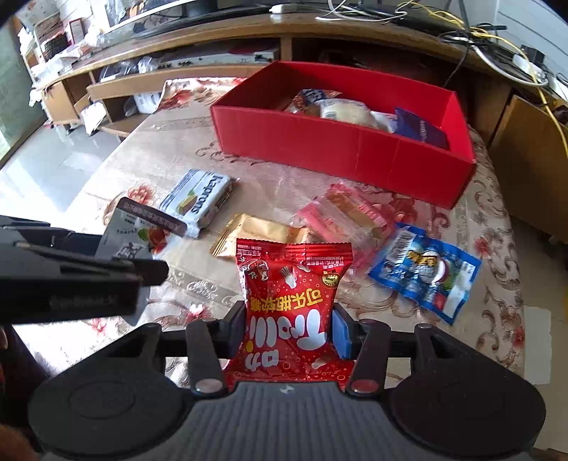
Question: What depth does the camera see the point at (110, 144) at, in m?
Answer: 0.894 meters

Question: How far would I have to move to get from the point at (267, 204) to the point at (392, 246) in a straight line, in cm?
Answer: 12.6 centimeters

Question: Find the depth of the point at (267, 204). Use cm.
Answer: 26.0 centimeters

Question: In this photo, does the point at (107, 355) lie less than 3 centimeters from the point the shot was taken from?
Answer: nope

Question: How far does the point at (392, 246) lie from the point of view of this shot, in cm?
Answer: 21.0 centimeters

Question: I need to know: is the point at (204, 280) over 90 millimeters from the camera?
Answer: yep

